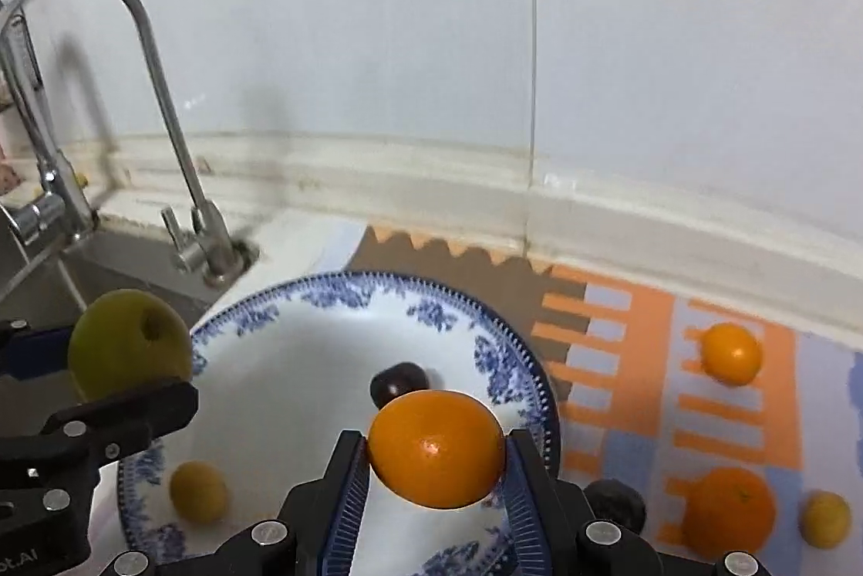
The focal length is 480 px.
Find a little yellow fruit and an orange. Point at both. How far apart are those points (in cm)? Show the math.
Little yellow fruit: at (819, 503), depth ≈ 14.8 cm
Orange: at (433, 444), depth ≈ 10.6 cm
Difference across the image ≈ 18.1 cm
Depth difference = 14.8 − 10.6 = 4.2 cm
Distance = √(difference across the image² + depth difference²) = √(18.1² + 4.2²) = 18.6 cm
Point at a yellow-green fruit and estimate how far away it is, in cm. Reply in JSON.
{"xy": [129, 339], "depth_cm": 13.5}
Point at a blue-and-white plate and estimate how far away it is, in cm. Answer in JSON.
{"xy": [288, 364], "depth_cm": 25.1}
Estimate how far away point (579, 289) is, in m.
0.278
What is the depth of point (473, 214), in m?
0.323
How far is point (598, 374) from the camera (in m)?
0.237
